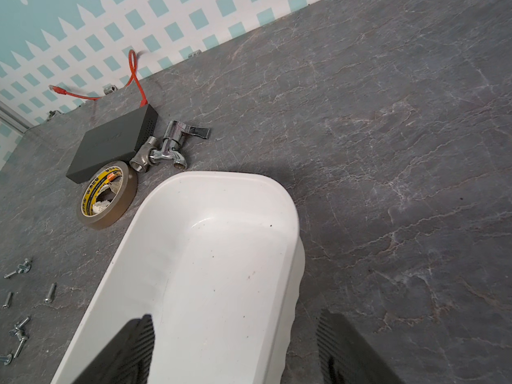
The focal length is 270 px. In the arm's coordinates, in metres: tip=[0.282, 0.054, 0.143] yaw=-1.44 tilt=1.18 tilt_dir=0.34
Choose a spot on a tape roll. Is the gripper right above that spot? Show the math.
Tape roll: at (115, 182)
Where the gripper would land: (320, 377)
Gap right in the picture ≈ -0.265 m
Gap up in the picture ≈ 0.240 m
Picture right, in the arm's axes = (cos(yaw), sin(yaw)) = (cos(-1.44), sin(-1.44)) = (0.130, -0.991)
Picture up, in the arm's axes = (-sin(yaw), cos(yaw)) = (0.991, 0.130)
Move = gap right × picture right + gap up × picture up = -0.265 × (0.130, -0.991) + 0.240 × (0.991, 0.130) = (0.203, 0.294) m
Target = tip + move = (0.282, 0.054) + (0.203, 0.294) = (0.485, 0.348) m
Length of the move = √(0.203² + 0.294²) = 0.357 m
Lined up (within 0.02 m)? 0.357 ≥ 0.02, so no
